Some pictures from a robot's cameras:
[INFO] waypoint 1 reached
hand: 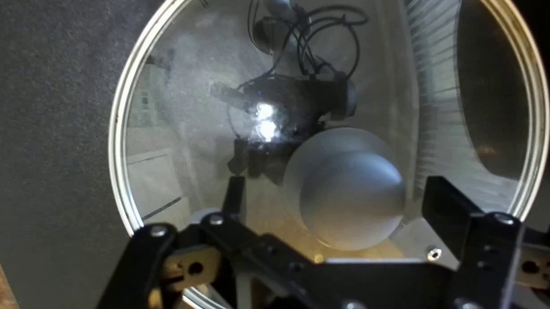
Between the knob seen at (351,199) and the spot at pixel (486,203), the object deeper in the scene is the spot at pixel (486,203).
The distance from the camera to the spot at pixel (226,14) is 181 mm.
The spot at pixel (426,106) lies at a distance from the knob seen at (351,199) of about 90 mm.
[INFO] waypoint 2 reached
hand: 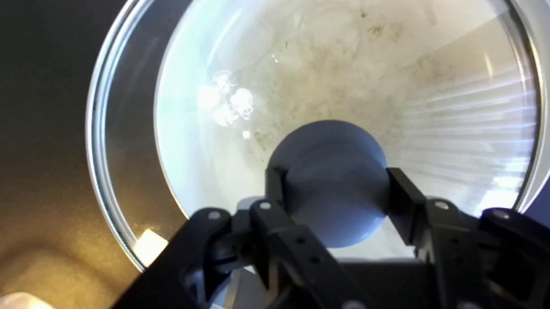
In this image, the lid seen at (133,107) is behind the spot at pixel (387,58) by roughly 43 mm.
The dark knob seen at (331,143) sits 154 mm from the camera.
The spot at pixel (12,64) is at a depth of 294 mm.
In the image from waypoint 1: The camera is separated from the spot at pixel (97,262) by 230 mm.
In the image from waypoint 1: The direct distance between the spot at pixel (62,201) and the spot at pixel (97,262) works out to 50 mm.
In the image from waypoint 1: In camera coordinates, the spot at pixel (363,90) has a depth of 197 mm.
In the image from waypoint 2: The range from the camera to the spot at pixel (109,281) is 394 mm.
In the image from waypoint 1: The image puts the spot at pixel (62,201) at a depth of 215 mm.
